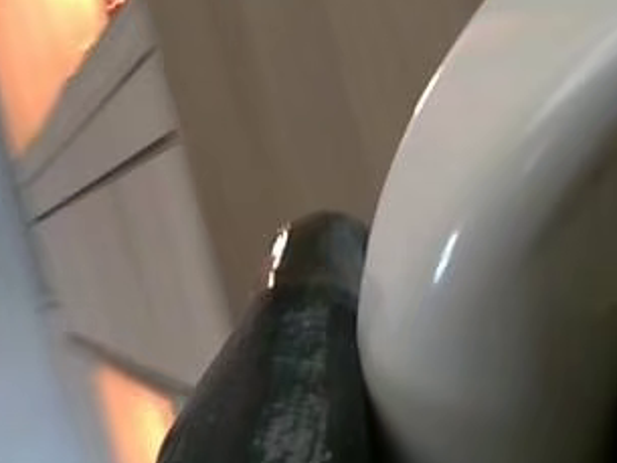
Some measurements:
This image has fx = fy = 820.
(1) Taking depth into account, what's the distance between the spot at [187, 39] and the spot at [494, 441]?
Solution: Close to 84.9 centimetres.
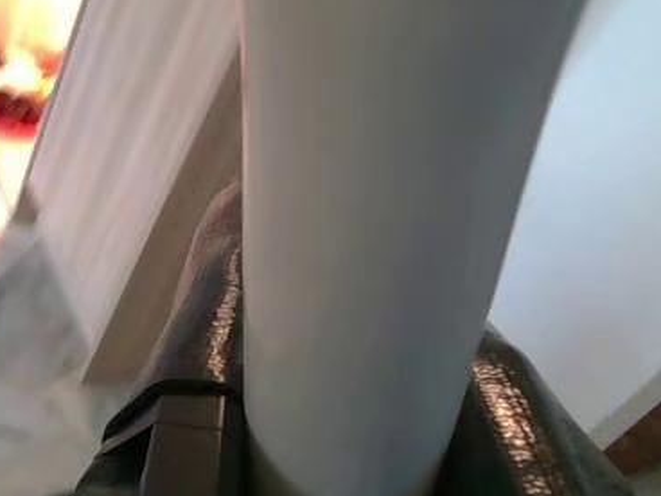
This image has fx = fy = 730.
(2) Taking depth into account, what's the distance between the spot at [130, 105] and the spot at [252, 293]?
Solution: Close to 98.0 centimetres.
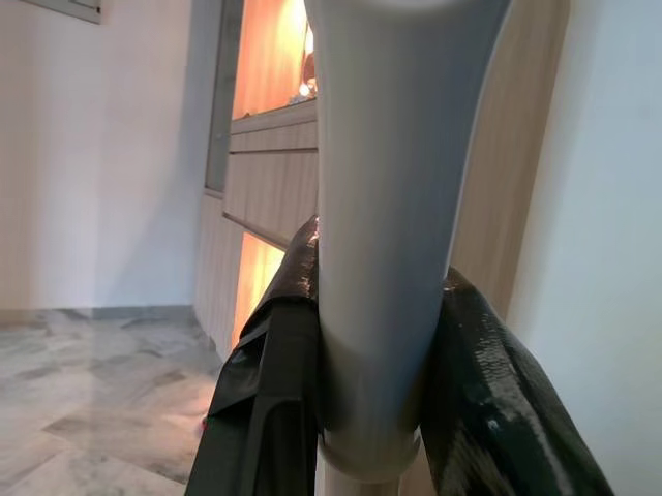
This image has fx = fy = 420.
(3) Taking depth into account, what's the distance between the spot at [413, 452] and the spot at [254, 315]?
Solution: Close to 4.2 centimetres.
